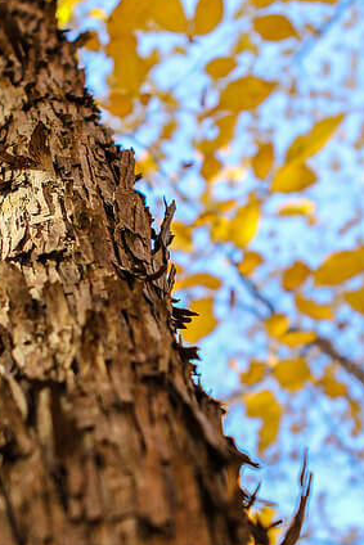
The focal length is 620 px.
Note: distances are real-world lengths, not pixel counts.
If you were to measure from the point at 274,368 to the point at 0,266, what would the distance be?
65.8 inches

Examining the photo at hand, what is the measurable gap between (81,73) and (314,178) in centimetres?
95

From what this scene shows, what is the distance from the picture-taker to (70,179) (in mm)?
1615

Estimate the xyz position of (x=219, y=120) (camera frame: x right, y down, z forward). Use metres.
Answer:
(0.15, -0.62, 2.69)

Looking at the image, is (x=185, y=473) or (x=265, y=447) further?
(x=265, y=447)

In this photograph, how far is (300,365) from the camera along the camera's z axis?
9.19 ft

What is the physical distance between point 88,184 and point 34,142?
233mm

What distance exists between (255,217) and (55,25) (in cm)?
117

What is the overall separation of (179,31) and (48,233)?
1.42 metres

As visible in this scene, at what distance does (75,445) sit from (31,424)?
103 mm

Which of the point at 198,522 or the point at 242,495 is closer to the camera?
the point at 198,522

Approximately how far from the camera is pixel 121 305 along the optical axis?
123 centimetres

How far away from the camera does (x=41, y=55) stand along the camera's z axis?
2.36 metres

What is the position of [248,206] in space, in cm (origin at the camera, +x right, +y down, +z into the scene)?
(28, -28, 274)

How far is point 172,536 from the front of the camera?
80cm

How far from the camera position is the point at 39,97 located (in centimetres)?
203

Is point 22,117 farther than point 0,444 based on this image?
Yes

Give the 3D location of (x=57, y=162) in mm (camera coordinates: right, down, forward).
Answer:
(-334, -289, 1682)

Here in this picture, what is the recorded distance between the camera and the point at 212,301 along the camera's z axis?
2628 millimetres

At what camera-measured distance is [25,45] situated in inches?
91.6

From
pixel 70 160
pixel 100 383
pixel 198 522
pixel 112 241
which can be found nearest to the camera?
pixel 198 522

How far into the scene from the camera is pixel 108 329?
3.78 ft

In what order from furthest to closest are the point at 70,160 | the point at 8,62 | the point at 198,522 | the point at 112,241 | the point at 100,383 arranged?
the point at 8,62, the point at 70,160, the point at 112,241, the point at 100,383, the point at 198,522
